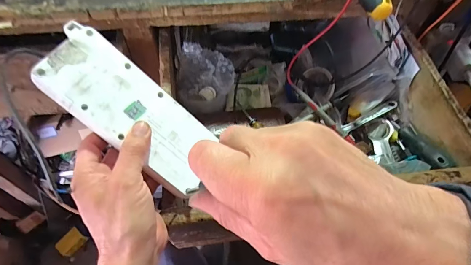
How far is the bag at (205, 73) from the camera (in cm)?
45.7
